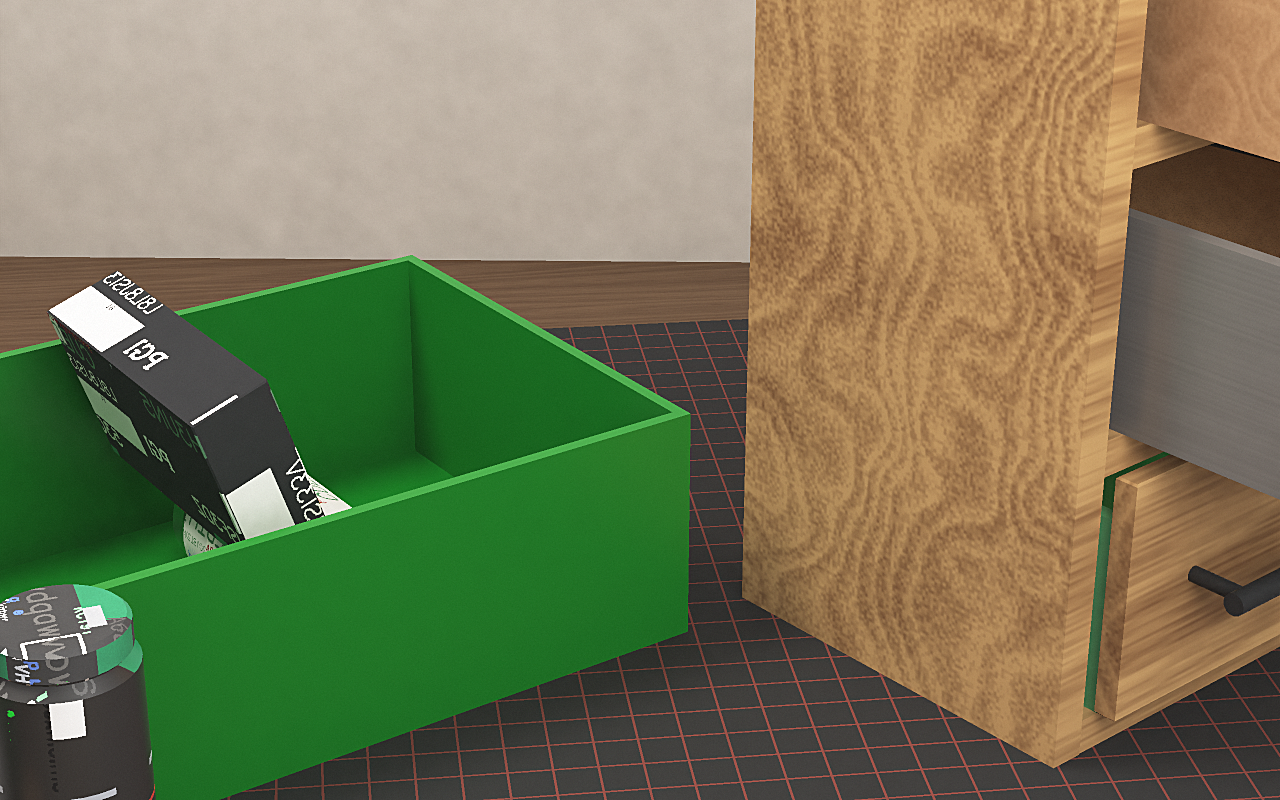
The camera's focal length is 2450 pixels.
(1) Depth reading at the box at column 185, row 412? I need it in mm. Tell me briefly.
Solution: Estimated at 1106 millimeters.
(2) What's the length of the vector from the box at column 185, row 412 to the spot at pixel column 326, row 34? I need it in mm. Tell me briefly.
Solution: That's roughly 2310 millimeters.
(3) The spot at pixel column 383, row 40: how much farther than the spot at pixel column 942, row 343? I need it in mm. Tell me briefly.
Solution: Close to 2258 millimeters.
